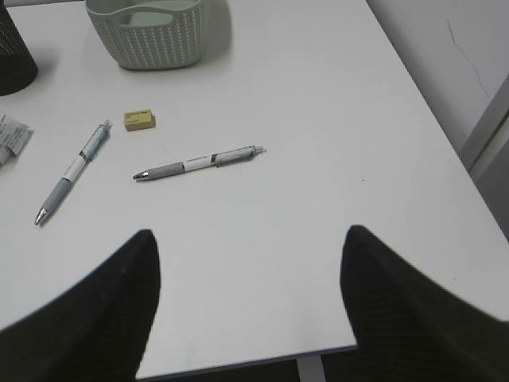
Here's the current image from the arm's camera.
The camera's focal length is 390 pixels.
[request] Of right or left, which half of the picture contains the eraser?
[A] right [B] left
[reply] [B] left
[request] If each half of the frame held a separate inventory, which half's inventory, right or left, would contain the eraser?
[A] left [B] right
[reply] [A] left
